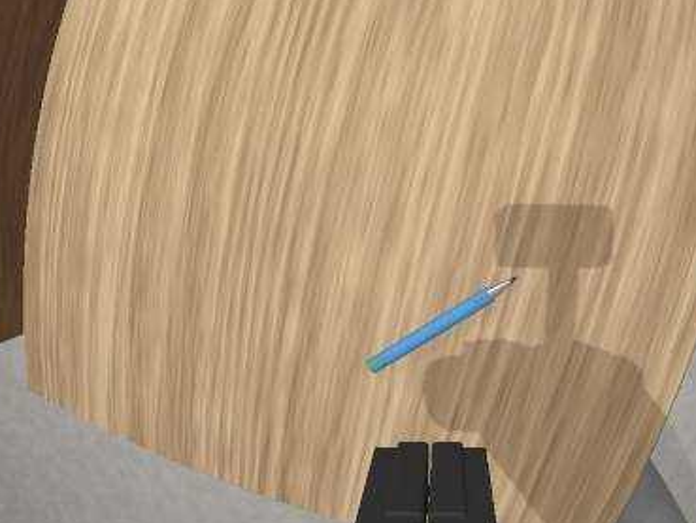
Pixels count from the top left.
Question: From the camera, how far is the pen at (x=436, y=325)?
Options: 19.2 cm | 31.8 cm
Answer: 31.8 cm

Question: From the camera, how far is the spot at (x=321, y=246)?
Options: 19.0 cm | 10.6 cm | 34.0 cm
Answer: 34.0 cm

Question: From the camera, how far is the spot at (x=287, y=476)?
Options: 37.7 cm | 365.8 cm | 80.4 cm | 171.5 cm
Answer: 37.7 cm

Question: From the camera, how far is the spot at (x=674, y=140)?
Options: 44.6 cm | 27.2 cm | 10.1 cm | 16.5 cm
Answer: 27.2 cm

Question: From the camera, how far is the spot at (x=304, y=274)?
Options: 18.1 cm | 34.6 cm
Answer: 34.6 cm

Question: From the camera, how far is the spot at (x=338, y=512)?
Options: 164.3 cm | 61.0 cm | 100.1 cm | 37.2 cm
Answer: 37.2 cm

